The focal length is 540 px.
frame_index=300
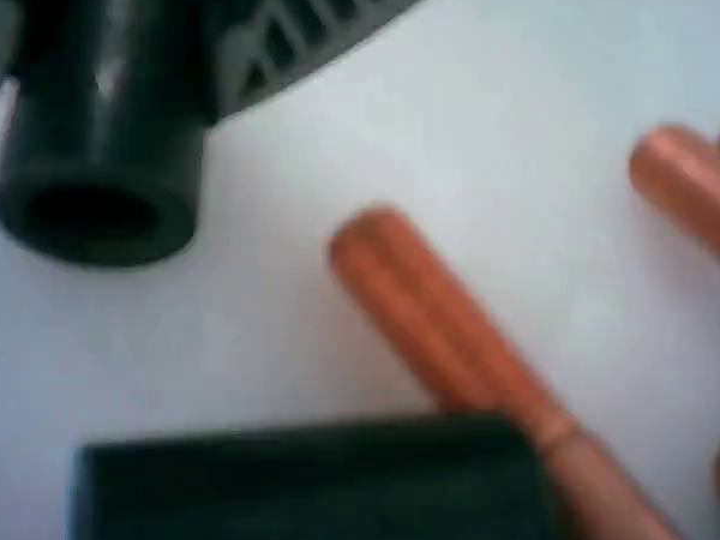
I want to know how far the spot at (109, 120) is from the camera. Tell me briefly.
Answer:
Maybe 8.9 centimetres.
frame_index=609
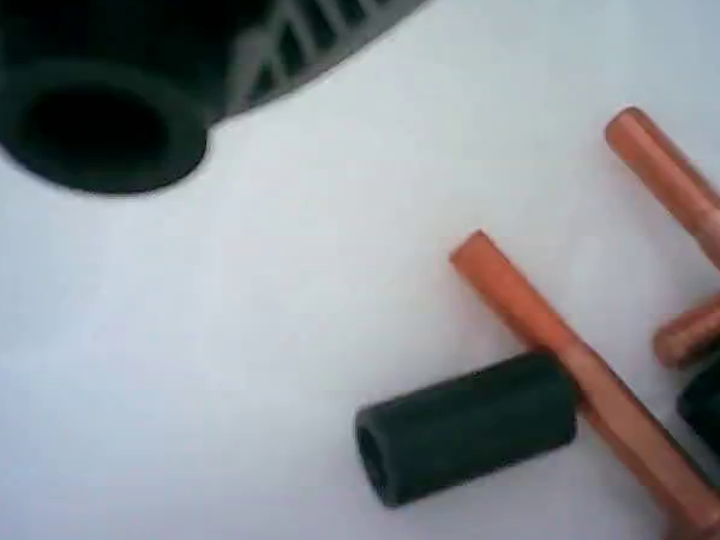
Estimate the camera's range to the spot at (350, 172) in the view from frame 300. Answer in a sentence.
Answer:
It's about 13.2 centimetres away.
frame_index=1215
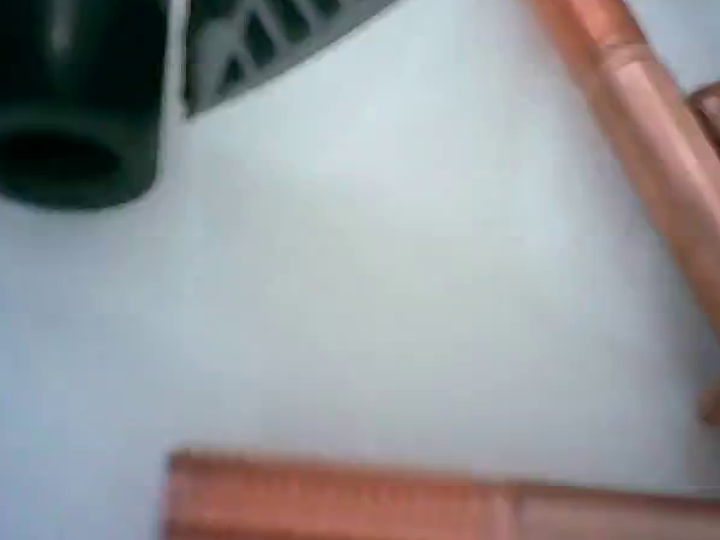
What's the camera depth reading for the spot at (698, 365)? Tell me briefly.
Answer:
Looks like 15.8 centimetres.
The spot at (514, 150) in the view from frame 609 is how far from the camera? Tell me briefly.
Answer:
Roughly 22.4 centimetres from the viewpoint.
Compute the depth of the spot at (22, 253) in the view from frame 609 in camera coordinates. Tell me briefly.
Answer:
About 23.6 centimetres.
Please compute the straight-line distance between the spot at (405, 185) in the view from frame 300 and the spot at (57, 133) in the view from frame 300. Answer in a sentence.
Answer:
It comes to 7.5 centimetres.
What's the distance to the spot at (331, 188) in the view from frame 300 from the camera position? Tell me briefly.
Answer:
Depth: 13.4 centimetres.
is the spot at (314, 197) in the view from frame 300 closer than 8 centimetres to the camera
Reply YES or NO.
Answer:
NO
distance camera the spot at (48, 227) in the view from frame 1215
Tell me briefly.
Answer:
14.8 centimetres from the camera.
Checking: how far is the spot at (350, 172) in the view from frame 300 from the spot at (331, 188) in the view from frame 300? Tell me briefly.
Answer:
Looks like 0.6 centimetres.
